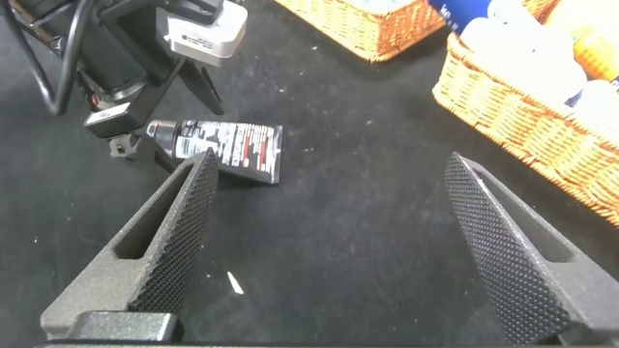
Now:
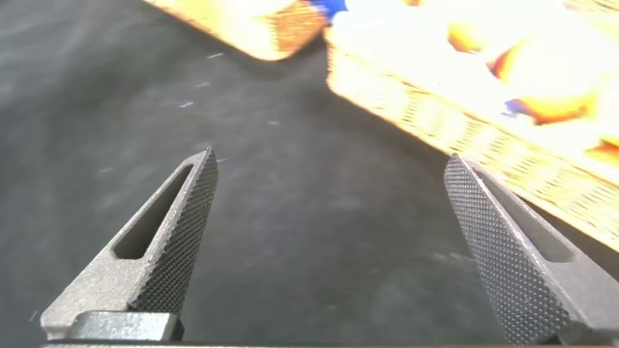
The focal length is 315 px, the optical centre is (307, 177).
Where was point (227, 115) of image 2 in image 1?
[320, 106]
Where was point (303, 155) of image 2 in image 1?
[393, 159]
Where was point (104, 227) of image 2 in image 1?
hidden
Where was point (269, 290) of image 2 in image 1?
[342, 286]
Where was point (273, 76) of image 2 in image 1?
[371, 76]
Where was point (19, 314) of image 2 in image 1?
hidden
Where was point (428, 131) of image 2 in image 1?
[536, 161]
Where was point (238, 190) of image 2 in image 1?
[323, 181]
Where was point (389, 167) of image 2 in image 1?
hidden
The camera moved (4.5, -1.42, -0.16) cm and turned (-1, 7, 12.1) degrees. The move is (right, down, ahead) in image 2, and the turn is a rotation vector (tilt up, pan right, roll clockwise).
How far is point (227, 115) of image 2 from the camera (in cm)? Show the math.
Match in image 1: (320, 106)
Lens distortion: small
Without the rotation = (320, 106) rotated by (1, -7, -12.1) degrees = (266, 103)
Shift in x = 266 − 227 = 39 px
Pixels from centre = 266 − 307 = -41 px
Depth = (focal length × move right − pixels from centre × move ahead) ÷ shift = (315 × 4.5 − (-41) × (-0.16)) ÷ 39 = (1417.5 − 6.56) ÷ 39 = 1410.94 ÷ 39 = 36.2 cm
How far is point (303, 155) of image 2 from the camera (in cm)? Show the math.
Match in image 1: (393, 159)
Lens distortion: small
Without the rotation = (393, 159) rotated by (1, -7, -12.1) degrees = (347, 141)
Shift in x = 347 − 303 = 44 px
Pixels from centre = 347 − 307 = 40 px
Depth = (focal length × move right − pixels from centre × move ahead) ÷ shift = (315 × 4.5 − 40 × (-0.16)) ÷ 44 = (1417.5 − (-6.4)) ÷ 44 = 1423.9 ÷ 44 = 32.4 cm
